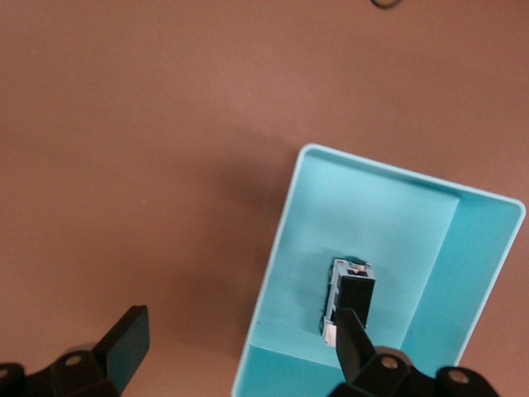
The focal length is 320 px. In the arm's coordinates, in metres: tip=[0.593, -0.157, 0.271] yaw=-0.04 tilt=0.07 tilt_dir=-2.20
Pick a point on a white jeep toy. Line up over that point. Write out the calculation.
White jeep toy: at (351, 289)
Where the gripper would land: (264, 207)
Offset right in the picture ≈ 0.107 m
Offset up in the picture ≈ -0.090 m
Picture right, in the arm's axes = (cos(yaw), sin(yaw)) = (cos(-0.04), sin(-0.04)) = (0.999, -0.040)
Picture up, in the arm's axes = (-sin(yaw), cos(yaw)) = (0.040, 0.999)
Move = offset right · picture right + offset up · picture up = 0.107 · (0.999, -0.040) + (-0.090) · (0.040, 0.999) = (0.103, -0.094) m
Goal = tip + move = (0.593, -0.157) + (0.103, -0.094) = (0.696, -0.251) m
Length of the move = √(0.103² + (-0.094)²) = 0.139 m
Lined up to begin with (within 0.02 m)? 0.139 ≥ 0.02, so no
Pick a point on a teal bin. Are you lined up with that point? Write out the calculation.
Teal bin: at (372, 208)
Where the gripper would land: (264, 207)
Offset right in the picture ≈ 0.144 m
Offset up in the picture ≈ 0.000 m
Picture right, in the arm's axes = (cos(yaw), sin(yaw)) = (cos(-0.04), sin(-0.04)) = (0.999, -0.040)
Picture up, in the arm's axes = (-sin(yaw), cos(yaw)) = (0.040, 0.999)
Move = offset right · picture right + offset up · picture up = 0.144 · (0.999, -0.040) + 0.000 · (0.040, 0.999) = (0.144, -0.006) m
Goal = tip + move = (0.593, -0.157) + (0.144, -0.006) = (0.737, -0.163) m
Length of the move = √(0.144² + (-0.006)²) = 0.144 m
Lined up (within 0.02 m)? 0.144 ≥ 0.02, so no
